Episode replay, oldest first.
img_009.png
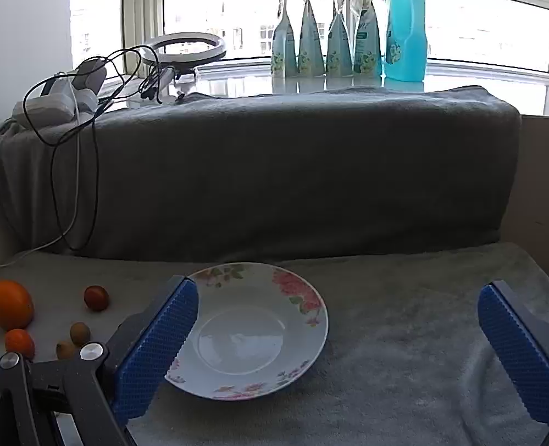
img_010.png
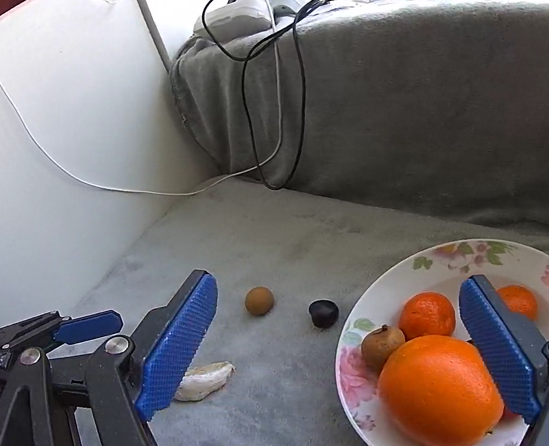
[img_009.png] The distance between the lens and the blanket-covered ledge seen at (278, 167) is 0.403 metres.
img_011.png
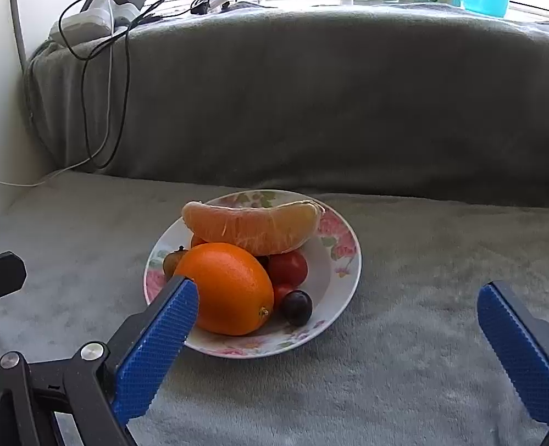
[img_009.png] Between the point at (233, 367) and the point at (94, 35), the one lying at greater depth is the point at (94, 35).
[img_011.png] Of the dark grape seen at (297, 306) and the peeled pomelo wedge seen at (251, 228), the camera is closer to the dark grape.
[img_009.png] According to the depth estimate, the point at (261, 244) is 0.459 metres from the camera.
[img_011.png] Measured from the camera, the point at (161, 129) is 0.409 metres away.
